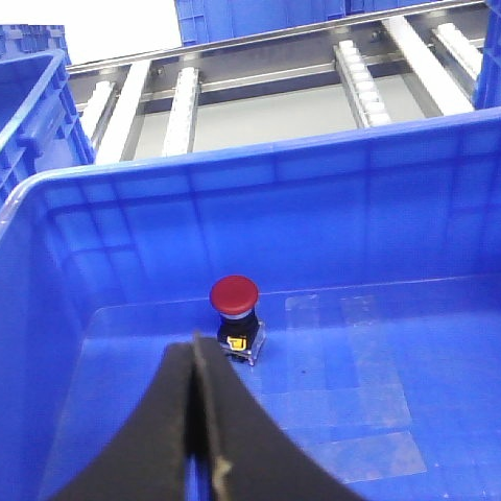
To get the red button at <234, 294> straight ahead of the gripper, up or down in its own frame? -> down
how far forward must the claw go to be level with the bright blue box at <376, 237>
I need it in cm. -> 31.6
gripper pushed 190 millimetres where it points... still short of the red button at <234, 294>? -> Yes
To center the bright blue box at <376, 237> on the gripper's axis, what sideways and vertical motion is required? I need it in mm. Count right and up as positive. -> (159, -83)
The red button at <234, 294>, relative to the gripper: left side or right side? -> right
